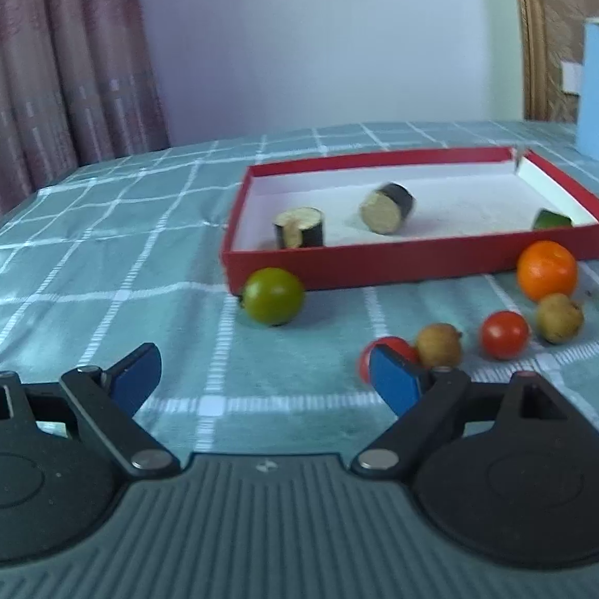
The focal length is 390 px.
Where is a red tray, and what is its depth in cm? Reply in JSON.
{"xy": [422, 270], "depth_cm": 23.7}
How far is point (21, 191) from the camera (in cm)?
81.1
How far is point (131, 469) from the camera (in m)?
0.058
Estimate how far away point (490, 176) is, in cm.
37.7
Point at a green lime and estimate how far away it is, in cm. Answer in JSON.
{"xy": [552, 219], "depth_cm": 23.4}
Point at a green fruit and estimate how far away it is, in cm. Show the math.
Pixel: (274, 296)
Edge pixels: (245, 283), (299, 310)
Size in pixels = sqrt((299 - 245)**2 + (310 - 283)**2) = 60 px
True size ~ 3.5 cm
Depth = focal length * true size / size in pixels = 390 * 3.5 / 60 = 22.8 cm
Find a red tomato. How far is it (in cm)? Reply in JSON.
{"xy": [503, 335], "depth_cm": 16.8}
